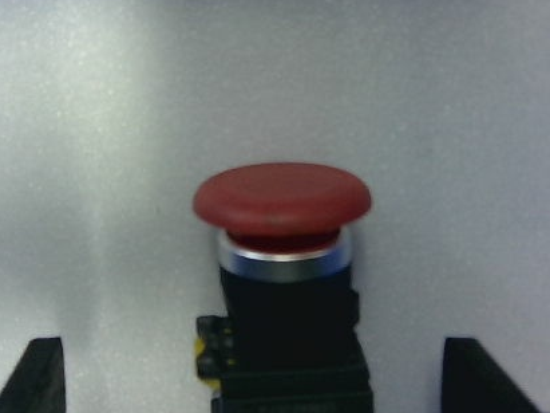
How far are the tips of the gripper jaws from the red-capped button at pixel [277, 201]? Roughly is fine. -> About 6 cm from the red-capped button at pixel [277, 201].
